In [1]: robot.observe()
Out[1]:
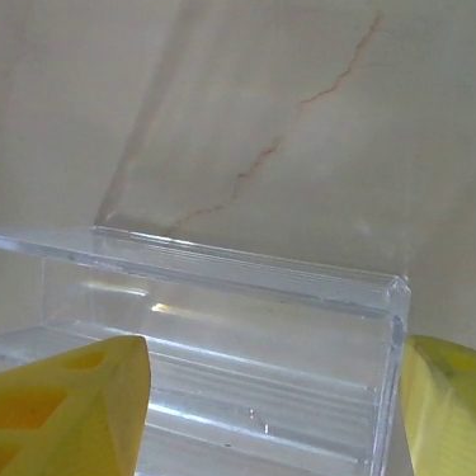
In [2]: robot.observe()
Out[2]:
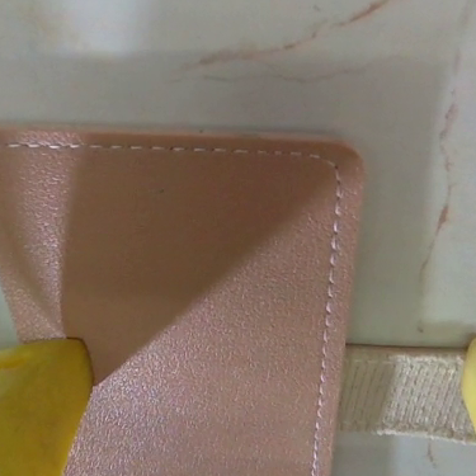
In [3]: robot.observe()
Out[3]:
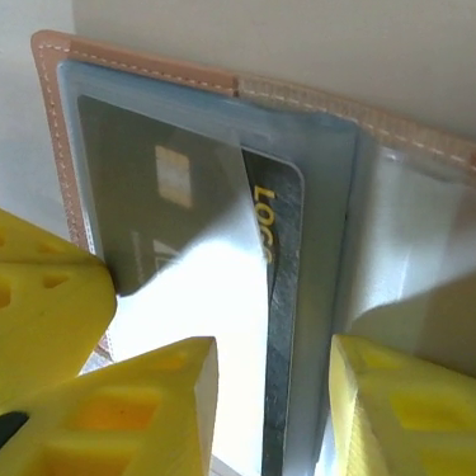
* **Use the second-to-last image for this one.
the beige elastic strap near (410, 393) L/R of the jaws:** right
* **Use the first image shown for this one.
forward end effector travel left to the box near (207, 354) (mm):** 54
